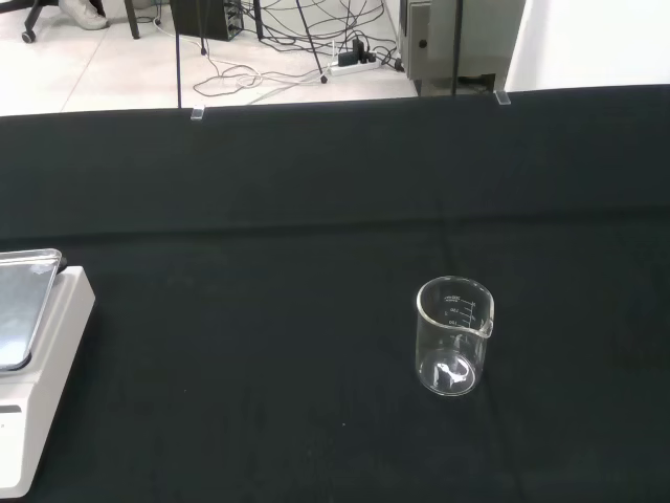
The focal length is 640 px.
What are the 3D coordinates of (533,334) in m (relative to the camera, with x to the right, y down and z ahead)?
(0.203, 0.086, 0.668)

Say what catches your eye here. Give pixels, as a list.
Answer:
- beaker (453, 336)

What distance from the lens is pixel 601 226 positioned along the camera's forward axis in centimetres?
80.3

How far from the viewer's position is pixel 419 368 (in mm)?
612

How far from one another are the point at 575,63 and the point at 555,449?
133.7 cm

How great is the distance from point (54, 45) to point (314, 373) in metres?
2.843

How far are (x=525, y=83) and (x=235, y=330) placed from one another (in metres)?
1.577

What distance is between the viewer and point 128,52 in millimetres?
2882

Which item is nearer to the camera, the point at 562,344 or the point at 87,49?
the point at 562,344

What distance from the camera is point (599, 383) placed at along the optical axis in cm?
62.2

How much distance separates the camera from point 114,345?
66.0cm

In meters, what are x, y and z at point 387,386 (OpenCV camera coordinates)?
(0.048, 0.129, 0.618)

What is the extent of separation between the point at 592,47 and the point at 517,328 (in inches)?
45.07

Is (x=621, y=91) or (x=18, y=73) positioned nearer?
(x=621, y=91)

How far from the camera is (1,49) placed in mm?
2910

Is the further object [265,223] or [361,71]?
[361,71]

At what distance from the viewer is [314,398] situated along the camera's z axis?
60.8 cm

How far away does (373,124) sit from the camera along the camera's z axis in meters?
0.996
